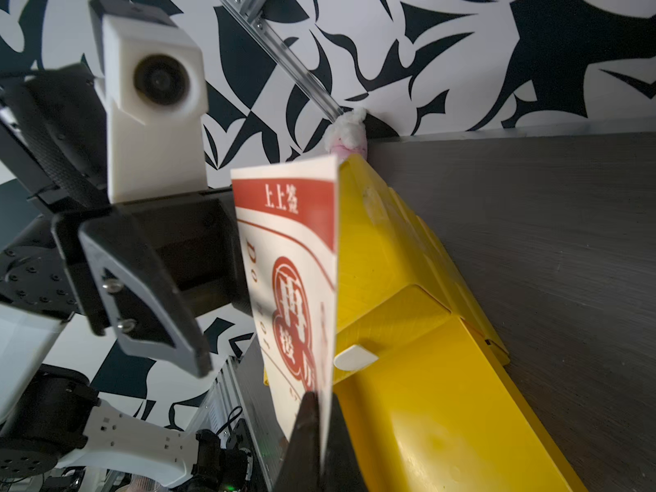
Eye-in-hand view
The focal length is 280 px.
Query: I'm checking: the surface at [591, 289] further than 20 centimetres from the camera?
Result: Yep
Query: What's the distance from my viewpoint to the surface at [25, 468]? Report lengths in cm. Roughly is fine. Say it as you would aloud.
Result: Thirty-one centimetres
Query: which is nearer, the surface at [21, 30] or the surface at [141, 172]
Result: The surface at [141, 172]
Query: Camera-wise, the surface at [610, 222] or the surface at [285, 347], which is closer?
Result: The surface at [285, 347]
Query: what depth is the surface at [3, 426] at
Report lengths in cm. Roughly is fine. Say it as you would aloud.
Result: Twenty-nine centimetres
